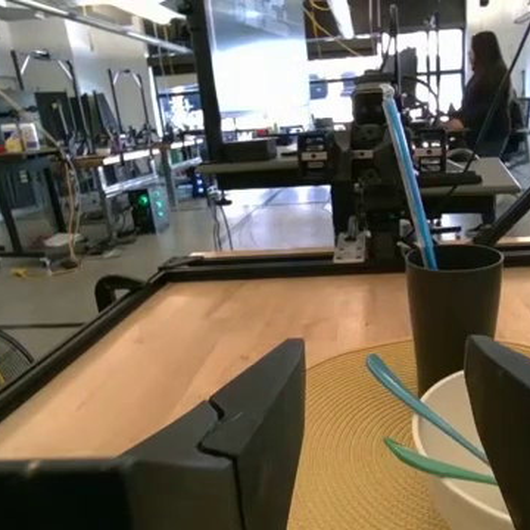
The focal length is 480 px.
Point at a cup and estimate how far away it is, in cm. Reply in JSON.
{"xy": [454, 293], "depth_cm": 35.5}
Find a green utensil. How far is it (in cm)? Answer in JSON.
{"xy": [420, 463], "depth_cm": 23.0}
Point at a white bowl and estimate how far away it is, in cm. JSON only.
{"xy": [470, 501], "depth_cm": 21.6}
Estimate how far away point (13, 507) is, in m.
0.036
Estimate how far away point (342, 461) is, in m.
0.353
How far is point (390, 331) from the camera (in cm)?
55.5
